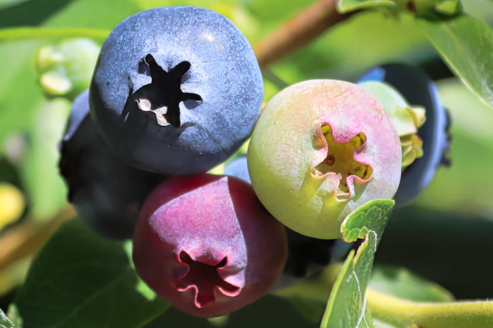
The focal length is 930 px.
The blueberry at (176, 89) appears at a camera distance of 8.3 cm.
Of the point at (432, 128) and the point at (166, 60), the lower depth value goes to the point at (166, 60).
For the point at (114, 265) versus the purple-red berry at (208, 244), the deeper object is the point at (114, 265).
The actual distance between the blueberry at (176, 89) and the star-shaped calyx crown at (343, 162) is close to 1.6 cm.
